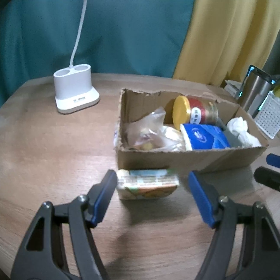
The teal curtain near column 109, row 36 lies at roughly 30.9 cm from the camera.
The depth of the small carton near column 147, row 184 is 12.3 cm.
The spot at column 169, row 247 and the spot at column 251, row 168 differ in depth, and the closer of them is the spot at column 169, row 247.
